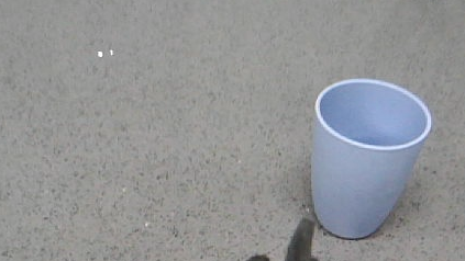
Give me the width of the blue cup near x=372, y=125, please. Report lengths in cm. Tell me briefly.
It measures about 7.0 cm.
Before I go further, how long is the blue cup near x=372, y=125, in cm? Tell me briefly.
I make the blue cup near x=372, y=125 about 11.8 cm.
the depth at the blue cup near x=372, y=125, in cm? Tell me briefly.
41.2 cm or so.
